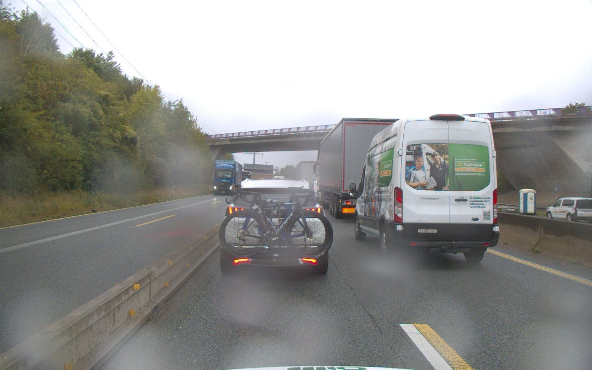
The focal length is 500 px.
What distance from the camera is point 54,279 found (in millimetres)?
7692

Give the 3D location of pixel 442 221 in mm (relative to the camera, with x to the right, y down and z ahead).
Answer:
(2559, 676, 8987)

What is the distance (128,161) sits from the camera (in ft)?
115

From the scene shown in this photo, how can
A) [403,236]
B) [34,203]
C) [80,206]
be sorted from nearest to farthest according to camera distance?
[403,236]
[34,203]
[80,206]

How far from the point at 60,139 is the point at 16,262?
2058cm

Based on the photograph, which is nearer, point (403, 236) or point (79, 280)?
point (79, 280)

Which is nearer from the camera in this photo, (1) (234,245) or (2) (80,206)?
(1) (234,245)

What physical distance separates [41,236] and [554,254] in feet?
43.0

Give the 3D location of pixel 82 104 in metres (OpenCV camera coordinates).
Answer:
(-15.98, -5.41, 36.42)

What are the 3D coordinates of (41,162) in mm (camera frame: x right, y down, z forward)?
(-14162, -994, 27219)

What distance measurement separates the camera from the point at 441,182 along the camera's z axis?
903 cm

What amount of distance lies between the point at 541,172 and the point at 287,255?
57.1 meters

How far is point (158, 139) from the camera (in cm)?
5380

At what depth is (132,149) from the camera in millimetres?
38567

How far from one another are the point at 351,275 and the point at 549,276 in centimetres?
344

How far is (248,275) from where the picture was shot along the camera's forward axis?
704cm

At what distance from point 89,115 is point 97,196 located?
622cm

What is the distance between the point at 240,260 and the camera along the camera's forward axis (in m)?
7.03

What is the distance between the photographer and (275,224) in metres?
7.31

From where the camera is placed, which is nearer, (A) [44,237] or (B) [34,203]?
(A) [44,237]

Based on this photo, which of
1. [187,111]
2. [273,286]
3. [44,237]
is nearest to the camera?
[273,286]

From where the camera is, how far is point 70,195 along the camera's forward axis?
90.3 ft

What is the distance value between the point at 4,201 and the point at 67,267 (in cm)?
276
